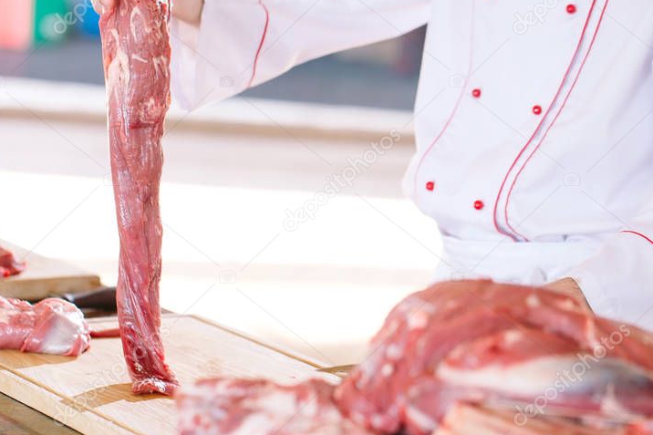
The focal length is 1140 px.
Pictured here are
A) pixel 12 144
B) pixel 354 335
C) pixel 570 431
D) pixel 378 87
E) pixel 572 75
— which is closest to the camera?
pixel 570 431

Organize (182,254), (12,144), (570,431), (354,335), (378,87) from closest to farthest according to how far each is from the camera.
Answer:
(570,431), (354,335), (182,254), (12,144), (378,87)

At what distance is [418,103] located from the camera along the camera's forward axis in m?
2.27

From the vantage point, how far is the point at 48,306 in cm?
217

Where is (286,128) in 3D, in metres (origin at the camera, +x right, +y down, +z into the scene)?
(-0.35, -0.78, 10.03)

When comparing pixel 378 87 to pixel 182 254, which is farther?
pixel 378 87

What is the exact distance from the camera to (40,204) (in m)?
6.49

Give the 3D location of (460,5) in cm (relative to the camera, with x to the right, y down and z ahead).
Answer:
(26, -42, 227)

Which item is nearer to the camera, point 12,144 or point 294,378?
point 294,378

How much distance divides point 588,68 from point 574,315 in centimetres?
99

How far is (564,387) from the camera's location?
1.12 metres

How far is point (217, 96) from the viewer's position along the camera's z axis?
7.32ft

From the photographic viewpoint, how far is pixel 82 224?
6159 mm

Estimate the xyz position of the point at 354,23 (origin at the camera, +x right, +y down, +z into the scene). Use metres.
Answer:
(0.06, -0.41, 2.39)

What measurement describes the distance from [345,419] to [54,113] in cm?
873

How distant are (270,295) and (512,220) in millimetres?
3337

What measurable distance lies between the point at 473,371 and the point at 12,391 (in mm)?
1045

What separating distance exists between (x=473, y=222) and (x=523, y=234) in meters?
0.11

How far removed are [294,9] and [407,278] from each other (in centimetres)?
372

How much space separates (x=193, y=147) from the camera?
9.04m

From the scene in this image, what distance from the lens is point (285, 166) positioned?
28.2ft

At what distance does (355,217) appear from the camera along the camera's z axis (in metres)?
7.26

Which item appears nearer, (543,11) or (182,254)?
(543,11)
